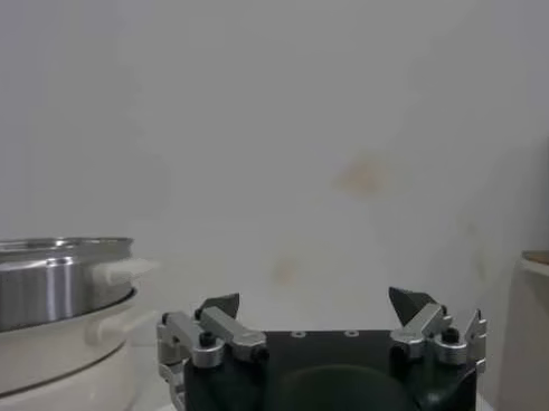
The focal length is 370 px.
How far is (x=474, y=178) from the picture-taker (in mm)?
666

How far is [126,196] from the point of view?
0.765 metres

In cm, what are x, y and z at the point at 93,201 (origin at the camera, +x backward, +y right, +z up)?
(-77.2, -36.7, 0.8)

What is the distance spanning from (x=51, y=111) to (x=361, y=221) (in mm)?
667

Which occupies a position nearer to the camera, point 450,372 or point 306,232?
point 450,372

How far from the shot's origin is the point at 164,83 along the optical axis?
0.758 meters

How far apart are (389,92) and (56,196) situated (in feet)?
2.291

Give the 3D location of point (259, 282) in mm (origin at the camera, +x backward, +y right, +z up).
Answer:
(-713, -27, -148)

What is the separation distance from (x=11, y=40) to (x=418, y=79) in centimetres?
82.8

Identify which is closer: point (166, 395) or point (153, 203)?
point (166, 395)

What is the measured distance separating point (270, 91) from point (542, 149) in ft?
1.734

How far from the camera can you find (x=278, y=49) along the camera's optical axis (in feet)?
2.376

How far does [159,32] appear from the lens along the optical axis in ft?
2.498

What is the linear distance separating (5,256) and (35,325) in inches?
2.80

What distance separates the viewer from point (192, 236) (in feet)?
2.420

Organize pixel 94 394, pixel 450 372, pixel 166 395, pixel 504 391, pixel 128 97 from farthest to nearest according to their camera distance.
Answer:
pixel 128 97 > pixel 504 391 > pixel 166 395 > pixel 94 394 > pixel 450 372

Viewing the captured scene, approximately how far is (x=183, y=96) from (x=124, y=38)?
0.175m

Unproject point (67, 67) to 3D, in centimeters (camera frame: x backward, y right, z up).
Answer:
(-78.6, -42.4, 28.3)

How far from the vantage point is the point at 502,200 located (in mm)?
658

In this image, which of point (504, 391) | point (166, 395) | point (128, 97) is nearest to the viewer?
point (166, 395)

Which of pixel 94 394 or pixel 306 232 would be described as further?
pixel 306 232

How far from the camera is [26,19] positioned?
795 mm

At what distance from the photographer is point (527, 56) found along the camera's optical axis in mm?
664
